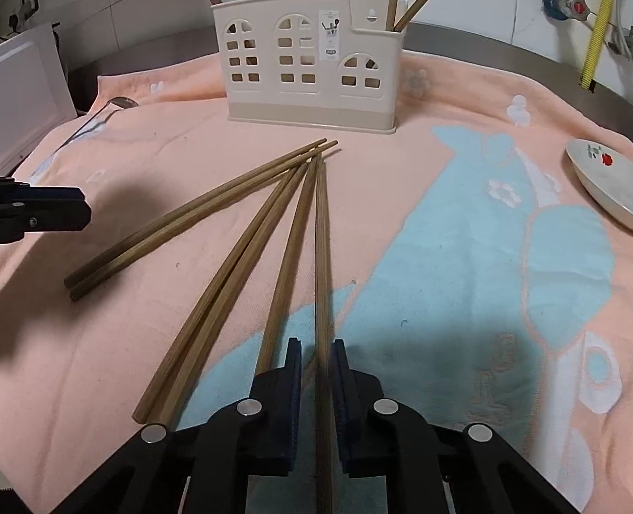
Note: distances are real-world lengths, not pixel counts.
straight-line distance point x=439, y=170 to point x=424, y=107 = 6.3 inches.
straight-line distance point x=167, y=308 to point x=170, y=54 = 18.2 inches.
straight-line distance point x=423, y=84 to point x=204, y=171 = 11.7 inches.
depth offset point x=204, y=171 relative to point x=167, y=308 = 3.8 inches.
extra depth of point x=170, y=54 over point x=439, y=170 = 5.5 inches.
point x=424, y=107 camera range = 13.8 inches.
